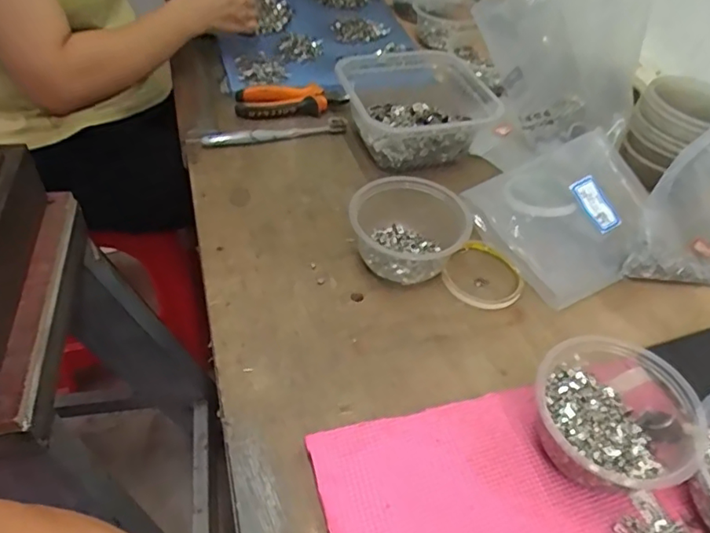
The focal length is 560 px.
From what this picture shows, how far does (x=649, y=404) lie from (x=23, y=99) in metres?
0.857

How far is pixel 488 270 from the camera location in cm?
57.6

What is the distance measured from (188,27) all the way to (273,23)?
16.9 centimetres

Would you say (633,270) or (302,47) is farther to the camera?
(302,47)

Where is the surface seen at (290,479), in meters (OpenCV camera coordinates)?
(-0.047, 0.157, 0.412)

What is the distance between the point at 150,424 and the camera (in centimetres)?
117.4

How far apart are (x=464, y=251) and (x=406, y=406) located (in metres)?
0.199

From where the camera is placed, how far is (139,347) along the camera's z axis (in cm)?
84.2

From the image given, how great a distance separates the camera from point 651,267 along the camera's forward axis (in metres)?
0.565

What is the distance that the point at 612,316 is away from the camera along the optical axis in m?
0.544

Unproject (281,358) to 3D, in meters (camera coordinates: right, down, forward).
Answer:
(-0.064, 0.080, 0.484)

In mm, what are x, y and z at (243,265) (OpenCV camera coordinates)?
(-111, -1, 557)

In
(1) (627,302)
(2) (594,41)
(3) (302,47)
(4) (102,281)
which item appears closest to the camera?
(1) (627,302)

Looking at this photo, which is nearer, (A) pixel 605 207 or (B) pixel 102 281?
(A) pixel 605 207

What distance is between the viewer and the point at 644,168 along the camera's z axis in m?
0.685

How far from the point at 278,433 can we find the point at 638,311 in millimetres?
371

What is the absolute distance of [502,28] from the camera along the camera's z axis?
2.469 feet

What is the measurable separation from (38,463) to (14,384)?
0.099 metres

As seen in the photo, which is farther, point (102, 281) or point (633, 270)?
point (102, 281)

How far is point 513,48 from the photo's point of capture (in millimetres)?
759

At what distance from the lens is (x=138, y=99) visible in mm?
867

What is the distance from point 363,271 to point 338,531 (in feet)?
0.825

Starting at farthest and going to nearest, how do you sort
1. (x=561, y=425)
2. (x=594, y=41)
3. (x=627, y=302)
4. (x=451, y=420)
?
1. (x=594, y=41)
2. (x=627, y=302)
3. (x=451, y=420)
4. (x=561, y=425)
